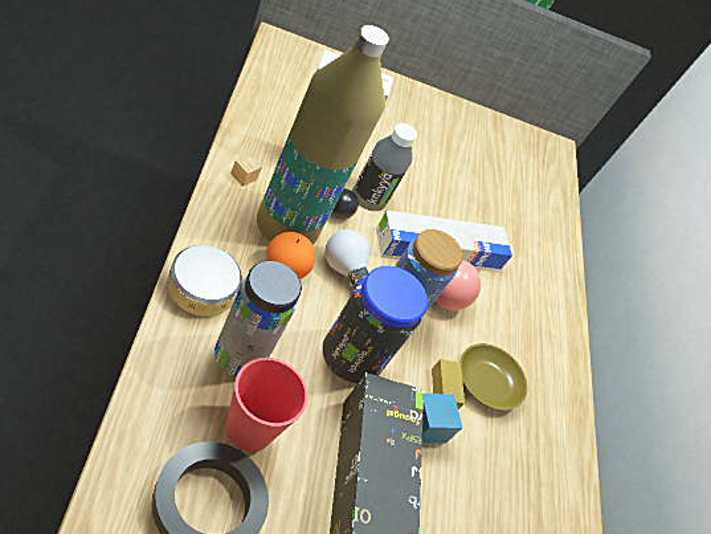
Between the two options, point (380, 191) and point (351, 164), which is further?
point (380, 191)

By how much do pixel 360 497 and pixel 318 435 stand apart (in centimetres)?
12.2

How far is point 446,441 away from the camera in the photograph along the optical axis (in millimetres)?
910

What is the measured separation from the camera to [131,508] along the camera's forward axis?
0.735 m

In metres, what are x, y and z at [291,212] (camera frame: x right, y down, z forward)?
(-0.078, -0.067, 0.948)

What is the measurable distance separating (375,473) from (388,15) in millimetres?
766

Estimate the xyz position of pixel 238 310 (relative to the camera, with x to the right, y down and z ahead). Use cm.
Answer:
(-11.9, 4.5, 78.1)

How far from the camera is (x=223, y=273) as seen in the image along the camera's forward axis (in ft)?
2.943

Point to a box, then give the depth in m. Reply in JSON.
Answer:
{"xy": [378, 484], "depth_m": 0.766}

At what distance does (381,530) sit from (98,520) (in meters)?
0.270

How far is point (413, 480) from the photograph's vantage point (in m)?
0.783

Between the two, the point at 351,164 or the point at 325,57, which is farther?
the point at 325,57

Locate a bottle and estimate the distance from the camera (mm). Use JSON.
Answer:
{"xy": [326, 139], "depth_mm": 855}

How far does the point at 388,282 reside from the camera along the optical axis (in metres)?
0.839

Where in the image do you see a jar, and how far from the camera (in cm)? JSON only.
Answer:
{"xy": [257, 316], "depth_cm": 76.5}

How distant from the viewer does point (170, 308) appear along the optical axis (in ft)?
2.901

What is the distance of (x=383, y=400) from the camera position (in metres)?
0.827

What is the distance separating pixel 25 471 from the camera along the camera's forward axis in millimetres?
1310

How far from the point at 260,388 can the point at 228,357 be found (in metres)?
0.051
